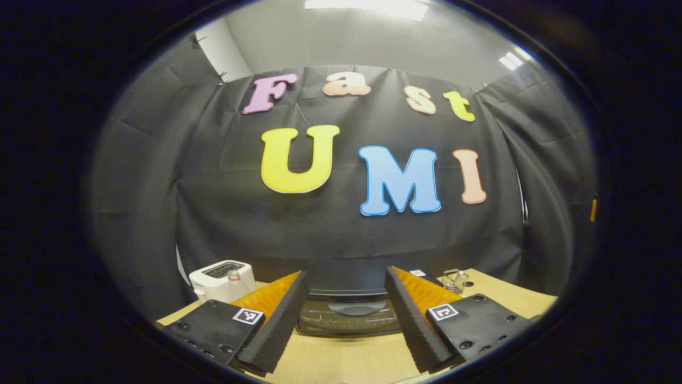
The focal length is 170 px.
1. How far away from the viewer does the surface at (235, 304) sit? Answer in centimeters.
7.0 cm.
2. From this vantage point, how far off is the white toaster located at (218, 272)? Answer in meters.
0.364 m.
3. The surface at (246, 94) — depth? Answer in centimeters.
79.7 cm.
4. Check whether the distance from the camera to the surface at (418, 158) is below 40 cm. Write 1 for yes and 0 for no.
0
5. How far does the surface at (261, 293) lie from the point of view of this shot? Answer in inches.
3.8 in.
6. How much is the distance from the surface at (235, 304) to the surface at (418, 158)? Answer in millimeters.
811 mm.
